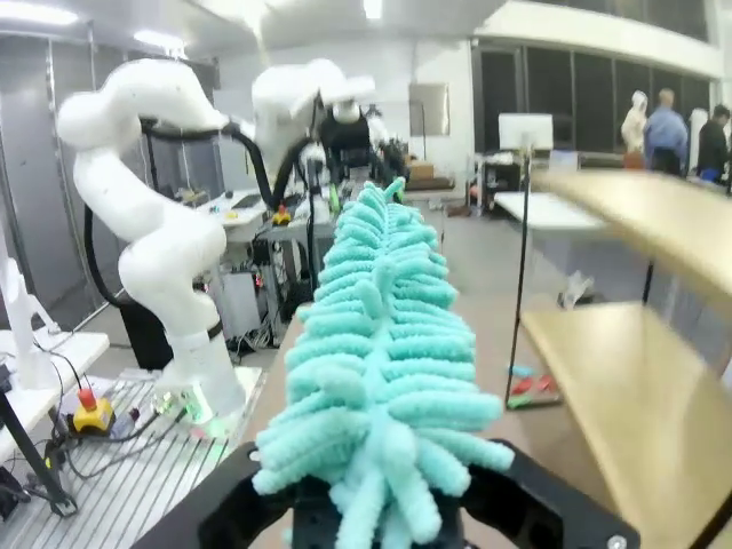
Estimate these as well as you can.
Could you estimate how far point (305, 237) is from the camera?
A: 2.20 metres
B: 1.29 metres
A
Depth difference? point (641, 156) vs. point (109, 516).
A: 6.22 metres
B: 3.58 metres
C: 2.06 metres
B
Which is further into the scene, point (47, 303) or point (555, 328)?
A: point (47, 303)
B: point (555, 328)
A
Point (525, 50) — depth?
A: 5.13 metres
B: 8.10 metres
A
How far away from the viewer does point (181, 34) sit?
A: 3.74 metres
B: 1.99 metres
A
